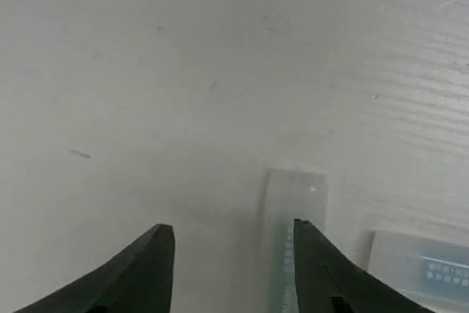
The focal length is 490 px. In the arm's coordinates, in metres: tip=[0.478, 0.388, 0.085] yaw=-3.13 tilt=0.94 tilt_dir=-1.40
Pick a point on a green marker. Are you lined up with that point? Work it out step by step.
Green marker: pixel (295, 196)
Going straight down, the gripper lands at: (262, 223)
Offset right in the image ~ 0.013 m
Offset up in the image ~ 0.010 m
Image right, in the arm's axes = (cos(yaw), sin(yaw)) = (cos(-3.13), sin(-3.13)) = (-1.000, -0.012)
Image up, in the arm's axes = (-sin(yaw), cos(yaw)) = (0.012, -1.000)
Move = offset right * image right + offset up * image up = 0.013 * (-1.000, -0.012) + 0.010 * (0.012, -1.000) = (-0.013, -0.010) m
New position = tip + move = (0.478, 0.388) + (-0.013, -0.010) = (0.465, 0.378) m
Distance to move = sqrt((-0.013)**2 + (-0.010)**2) = 0.016 m
Lined up (within 0.02 m)? 0.016 < 0.02, so yes
